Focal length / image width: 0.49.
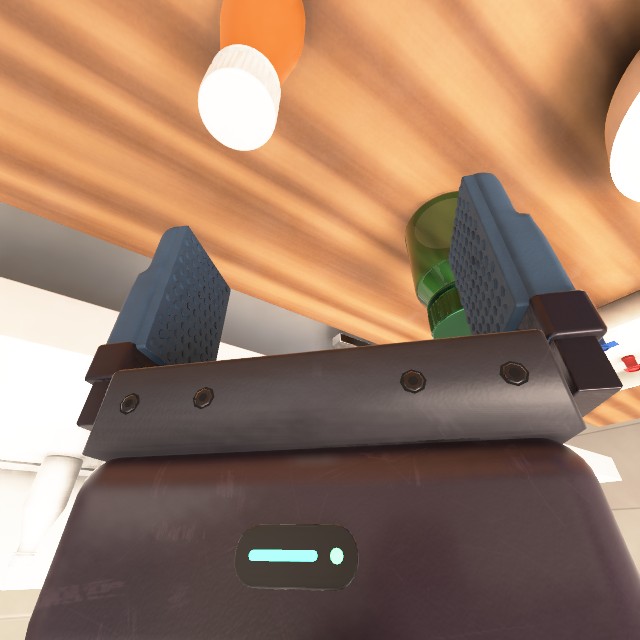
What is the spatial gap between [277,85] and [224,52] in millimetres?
18

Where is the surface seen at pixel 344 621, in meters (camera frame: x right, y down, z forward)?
(0.003, 0.041, 0.045)

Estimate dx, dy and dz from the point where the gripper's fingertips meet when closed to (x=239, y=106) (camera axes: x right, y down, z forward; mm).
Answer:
(-27, -35, -28)

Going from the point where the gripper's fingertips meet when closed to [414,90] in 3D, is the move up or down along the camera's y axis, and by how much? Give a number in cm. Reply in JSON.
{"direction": "up", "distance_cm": 9.6}

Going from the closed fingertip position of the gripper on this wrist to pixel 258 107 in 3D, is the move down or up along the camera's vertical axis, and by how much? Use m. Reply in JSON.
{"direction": "up", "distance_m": 0.034}

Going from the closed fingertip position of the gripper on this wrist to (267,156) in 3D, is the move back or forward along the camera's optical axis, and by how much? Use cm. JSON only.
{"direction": "forward", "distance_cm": 8.4}

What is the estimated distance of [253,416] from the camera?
65mm

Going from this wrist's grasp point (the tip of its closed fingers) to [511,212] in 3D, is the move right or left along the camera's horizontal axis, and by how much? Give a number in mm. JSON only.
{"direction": "right", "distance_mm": 51}

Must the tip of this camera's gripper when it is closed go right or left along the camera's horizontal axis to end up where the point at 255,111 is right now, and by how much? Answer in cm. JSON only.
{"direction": "left", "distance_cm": 2.2}

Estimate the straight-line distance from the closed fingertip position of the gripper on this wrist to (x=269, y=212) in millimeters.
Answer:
136

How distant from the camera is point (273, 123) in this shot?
104 mm

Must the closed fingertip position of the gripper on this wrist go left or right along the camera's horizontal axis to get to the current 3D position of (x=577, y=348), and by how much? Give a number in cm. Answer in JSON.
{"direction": "right", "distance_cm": 5.0}

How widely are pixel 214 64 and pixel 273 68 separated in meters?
0.02

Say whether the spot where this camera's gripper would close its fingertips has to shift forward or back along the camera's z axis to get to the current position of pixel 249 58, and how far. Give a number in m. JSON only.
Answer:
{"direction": "back", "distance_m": 0.029}

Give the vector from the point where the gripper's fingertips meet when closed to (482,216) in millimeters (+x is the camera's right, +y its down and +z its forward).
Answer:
(44, 1, -35)

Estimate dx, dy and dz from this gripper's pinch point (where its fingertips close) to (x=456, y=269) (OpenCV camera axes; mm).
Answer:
(49, 11, -4)

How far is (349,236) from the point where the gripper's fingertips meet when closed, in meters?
0.14

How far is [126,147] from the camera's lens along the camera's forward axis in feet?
0.68

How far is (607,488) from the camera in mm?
1388

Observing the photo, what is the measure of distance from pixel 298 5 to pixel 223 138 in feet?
0.27
